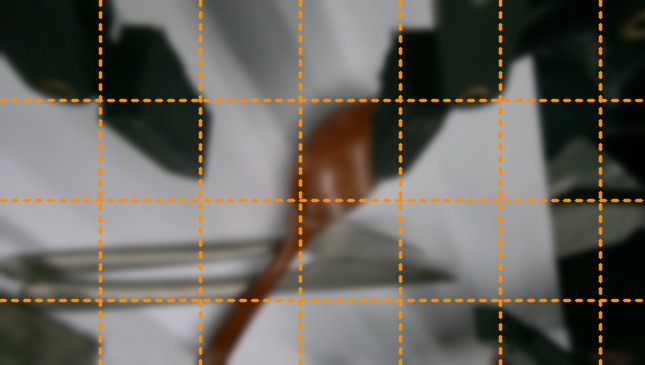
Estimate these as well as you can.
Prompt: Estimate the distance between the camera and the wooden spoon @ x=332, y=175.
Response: 0.146 metres.

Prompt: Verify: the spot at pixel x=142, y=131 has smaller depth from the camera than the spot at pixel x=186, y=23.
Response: Yes.

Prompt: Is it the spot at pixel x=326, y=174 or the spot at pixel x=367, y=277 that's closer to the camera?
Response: The spot at pixel x=326, y=174.

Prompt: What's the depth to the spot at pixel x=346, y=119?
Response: 0.136 metres.

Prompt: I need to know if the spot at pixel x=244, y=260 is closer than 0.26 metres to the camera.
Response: Yes.

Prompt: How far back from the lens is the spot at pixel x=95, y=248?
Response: 0.149 metres.

